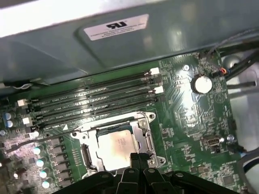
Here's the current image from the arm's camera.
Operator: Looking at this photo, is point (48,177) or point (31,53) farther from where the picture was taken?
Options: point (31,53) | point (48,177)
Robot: point (48,177)
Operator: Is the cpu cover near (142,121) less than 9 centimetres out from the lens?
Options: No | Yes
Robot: No
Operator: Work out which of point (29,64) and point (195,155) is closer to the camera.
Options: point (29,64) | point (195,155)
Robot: point (29,64)
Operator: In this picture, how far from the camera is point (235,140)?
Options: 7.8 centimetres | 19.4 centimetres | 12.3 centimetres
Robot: 19.4 centimetres
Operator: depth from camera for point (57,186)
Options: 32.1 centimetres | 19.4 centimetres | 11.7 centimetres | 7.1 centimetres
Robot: 19.4 centimetres
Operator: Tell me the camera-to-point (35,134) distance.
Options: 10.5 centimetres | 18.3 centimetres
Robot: 18.3 centimetres
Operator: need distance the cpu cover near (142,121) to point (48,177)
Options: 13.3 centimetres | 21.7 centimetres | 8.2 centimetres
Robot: 13.3 centimetres
